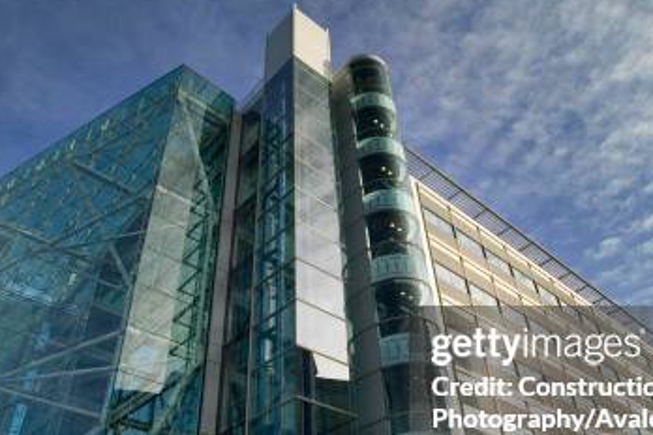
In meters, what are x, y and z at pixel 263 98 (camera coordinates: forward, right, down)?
(29.61, -3.40, -6.33)

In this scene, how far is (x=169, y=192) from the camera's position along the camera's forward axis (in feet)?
78.7

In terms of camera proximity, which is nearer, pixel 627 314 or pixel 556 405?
pixel 556 405

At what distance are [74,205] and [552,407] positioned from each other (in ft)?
96.9

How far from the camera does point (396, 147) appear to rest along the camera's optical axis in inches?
1093

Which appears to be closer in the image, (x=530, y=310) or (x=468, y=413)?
(x=468, y=413)

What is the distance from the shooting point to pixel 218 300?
2310 cm

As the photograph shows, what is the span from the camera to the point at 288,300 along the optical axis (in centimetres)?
2102

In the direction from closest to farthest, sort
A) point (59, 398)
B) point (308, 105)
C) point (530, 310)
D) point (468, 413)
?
point (59, 398), point (468, 413), point (308, 105), point (530, 310)

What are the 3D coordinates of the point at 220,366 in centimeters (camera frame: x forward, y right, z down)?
(2141, -424, 596)

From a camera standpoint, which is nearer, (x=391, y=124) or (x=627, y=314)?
(x=391, y=124)

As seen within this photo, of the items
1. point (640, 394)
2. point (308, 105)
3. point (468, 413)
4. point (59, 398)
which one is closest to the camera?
point (59, 398)

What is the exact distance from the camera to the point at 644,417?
4797 cm

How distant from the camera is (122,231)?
23784mm

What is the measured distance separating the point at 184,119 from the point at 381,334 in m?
14.3

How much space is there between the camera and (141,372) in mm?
18938

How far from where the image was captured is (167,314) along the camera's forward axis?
69.5 feet

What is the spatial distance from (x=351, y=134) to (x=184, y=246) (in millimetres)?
10697

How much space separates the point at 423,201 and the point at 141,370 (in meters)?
20.2

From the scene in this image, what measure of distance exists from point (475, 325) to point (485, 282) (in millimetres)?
5089

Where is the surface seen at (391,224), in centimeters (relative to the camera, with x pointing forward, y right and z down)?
(2475, 287, 32)

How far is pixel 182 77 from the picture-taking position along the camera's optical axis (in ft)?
92.0

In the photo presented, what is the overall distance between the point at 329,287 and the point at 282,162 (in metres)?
6.67
